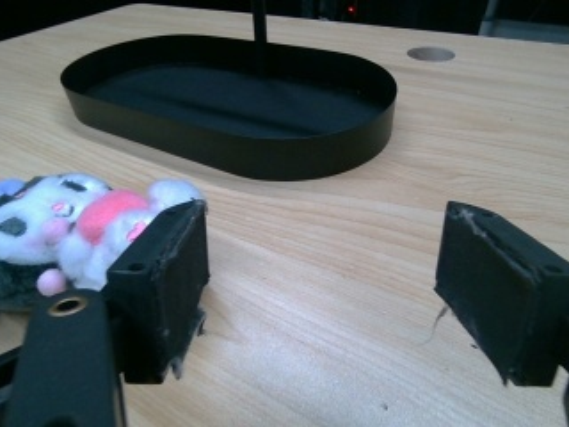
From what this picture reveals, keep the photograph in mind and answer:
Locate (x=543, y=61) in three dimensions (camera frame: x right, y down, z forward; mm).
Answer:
(263, -155, 385)

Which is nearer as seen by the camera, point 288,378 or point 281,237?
point 288,378

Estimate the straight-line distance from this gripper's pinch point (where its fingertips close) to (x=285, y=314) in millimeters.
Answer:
66

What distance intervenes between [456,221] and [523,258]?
0.068 ft

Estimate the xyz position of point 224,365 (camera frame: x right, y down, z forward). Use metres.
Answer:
(-0.023, 0.059, 0.149)

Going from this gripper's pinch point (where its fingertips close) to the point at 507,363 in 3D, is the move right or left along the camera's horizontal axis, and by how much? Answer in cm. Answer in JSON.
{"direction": "right", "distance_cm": 3.0}

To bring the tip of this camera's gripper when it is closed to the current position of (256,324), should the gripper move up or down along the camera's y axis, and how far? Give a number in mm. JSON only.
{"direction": "down", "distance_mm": 40}

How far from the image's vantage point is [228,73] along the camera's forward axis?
1.268 ft

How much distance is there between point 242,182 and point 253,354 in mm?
119

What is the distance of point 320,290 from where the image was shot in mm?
174

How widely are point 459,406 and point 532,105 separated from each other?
271mm

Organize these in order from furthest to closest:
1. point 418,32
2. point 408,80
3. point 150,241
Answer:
point 418,32
point 408,80
point 150,241

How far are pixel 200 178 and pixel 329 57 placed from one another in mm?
169

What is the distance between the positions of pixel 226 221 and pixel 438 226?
0.114 m

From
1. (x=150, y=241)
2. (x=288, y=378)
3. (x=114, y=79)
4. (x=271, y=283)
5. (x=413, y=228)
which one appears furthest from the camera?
(x=114, y=79)

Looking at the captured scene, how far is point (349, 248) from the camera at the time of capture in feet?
0.638

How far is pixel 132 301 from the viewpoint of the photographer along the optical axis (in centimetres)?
6.9

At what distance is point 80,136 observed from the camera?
30.6 cm

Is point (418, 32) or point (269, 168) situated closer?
point (269, 168)

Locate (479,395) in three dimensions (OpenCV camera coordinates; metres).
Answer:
(0.069, 0.064, 0.134)

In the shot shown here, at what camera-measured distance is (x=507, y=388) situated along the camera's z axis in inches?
5.35

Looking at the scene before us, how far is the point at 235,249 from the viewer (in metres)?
0.198

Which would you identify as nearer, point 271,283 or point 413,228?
point 271,283

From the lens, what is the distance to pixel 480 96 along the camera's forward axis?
1.066 ft

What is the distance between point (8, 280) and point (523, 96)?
37.6 centimetres

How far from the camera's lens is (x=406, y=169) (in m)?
0.245

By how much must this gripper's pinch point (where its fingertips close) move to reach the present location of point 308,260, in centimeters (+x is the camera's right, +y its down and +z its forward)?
(0.1, 1.7, 7.7)
